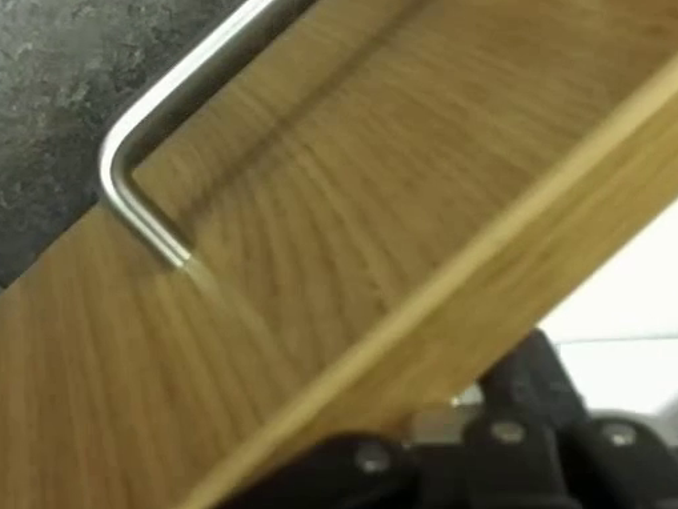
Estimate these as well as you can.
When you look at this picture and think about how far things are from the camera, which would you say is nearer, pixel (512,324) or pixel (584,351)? pixel (512,324)
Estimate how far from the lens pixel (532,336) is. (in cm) 16
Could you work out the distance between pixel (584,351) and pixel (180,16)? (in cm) 73
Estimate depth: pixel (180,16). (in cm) 95
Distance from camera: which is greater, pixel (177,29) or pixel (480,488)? pixel (177,29)
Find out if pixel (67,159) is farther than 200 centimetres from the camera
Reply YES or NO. NO
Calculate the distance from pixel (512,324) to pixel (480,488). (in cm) 5
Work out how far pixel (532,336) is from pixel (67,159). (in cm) 87
